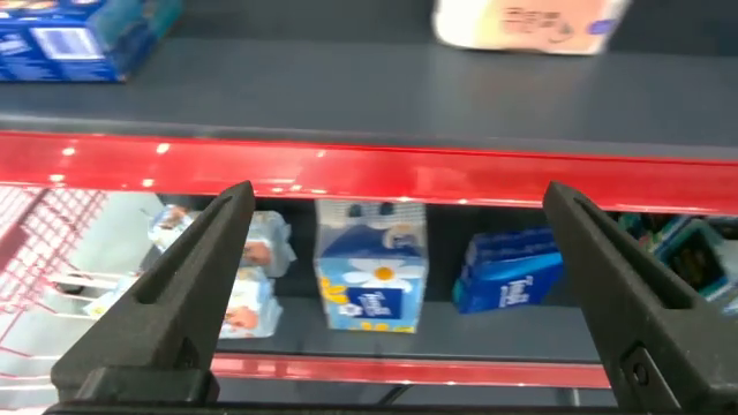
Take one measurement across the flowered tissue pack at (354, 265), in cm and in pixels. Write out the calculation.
Physical span ≈ 13.7 cm
Edges: (315, 265), (427, 267)
Apparent span = √((427 - 315)² + (267 - 265)²) = 112 px
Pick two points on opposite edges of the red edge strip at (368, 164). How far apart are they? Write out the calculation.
Physical span ≈ 3.5 cm
Edges: (367, 198), (370, 146)
Apparent span = √((370 - 367)² + (198 - 146)²) = 52 px
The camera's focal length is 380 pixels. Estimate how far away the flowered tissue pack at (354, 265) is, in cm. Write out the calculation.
Distance = focal length · physical span / apparent span = 380 · 13.7 / 112 = 46.5 cm
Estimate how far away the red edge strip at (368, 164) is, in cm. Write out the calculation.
Distance = focal length · physical span / apparent span = 380 · 3.5 / 52 = 25.6 cm
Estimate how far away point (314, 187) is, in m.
0.258
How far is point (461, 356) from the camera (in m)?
0.580
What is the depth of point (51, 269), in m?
0.561
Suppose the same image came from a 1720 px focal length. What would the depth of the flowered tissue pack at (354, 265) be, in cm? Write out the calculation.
Distance = focal length · physical span / apparent span = 1720 · 13.7 / 112 = 210.4 cm
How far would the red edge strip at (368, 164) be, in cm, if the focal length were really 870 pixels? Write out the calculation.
Distance = focal length · physical span / apparent span = 870 · 3.5 / 52 = 58.6 cm
